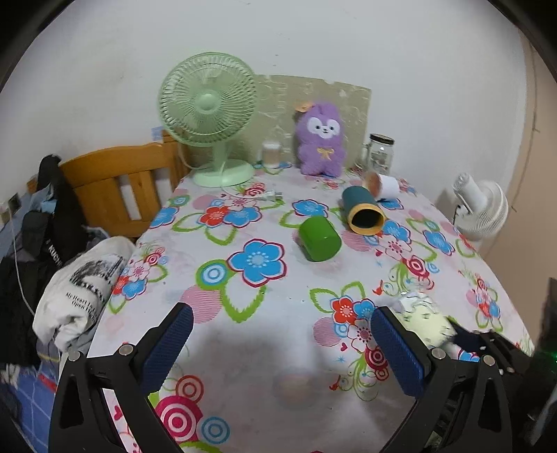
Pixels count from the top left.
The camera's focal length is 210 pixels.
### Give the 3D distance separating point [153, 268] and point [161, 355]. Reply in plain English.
The 3D distance between point [153, 268] and point [161, 355] comes to 10.1 inches.

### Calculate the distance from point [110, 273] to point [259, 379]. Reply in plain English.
Measured in 3D, the distance from point [110, 273] to point [259, 379] is 17.4 inches.

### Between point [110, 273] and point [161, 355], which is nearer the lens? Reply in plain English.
Of point [161, 355] and point [110, 273], the lower depth value goes to point [161, 355].

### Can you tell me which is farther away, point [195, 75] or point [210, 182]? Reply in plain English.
Of point [195, 75] and point [210, 182], the camera is farther from point [210, 182].

